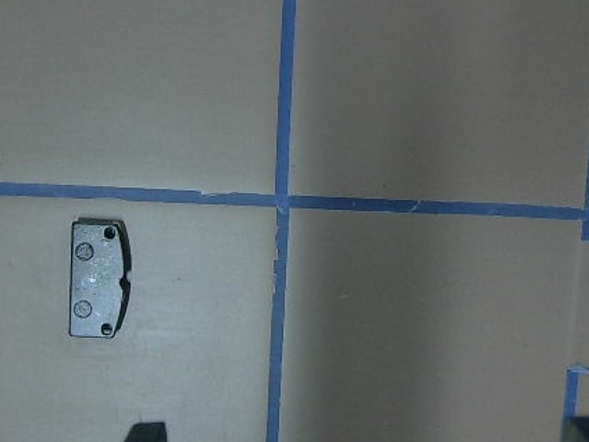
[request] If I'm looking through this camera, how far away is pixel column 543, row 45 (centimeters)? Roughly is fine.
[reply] That's 48 centimeters.
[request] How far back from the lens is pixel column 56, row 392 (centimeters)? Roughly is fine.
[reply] Maybe 52 centimeters.
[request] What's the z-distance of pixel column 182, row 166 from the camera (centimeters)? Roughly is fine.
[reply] Around 50 centimeters.
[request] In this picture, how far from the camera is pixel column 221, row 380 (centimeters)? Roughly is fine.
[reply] Estimated at 52 centimeters.
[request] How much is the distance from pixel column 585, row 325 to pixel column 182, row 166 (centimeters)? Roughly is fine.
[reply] About 34 centimeters.
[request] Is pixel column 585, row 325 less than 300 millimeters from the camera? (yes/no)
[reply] No
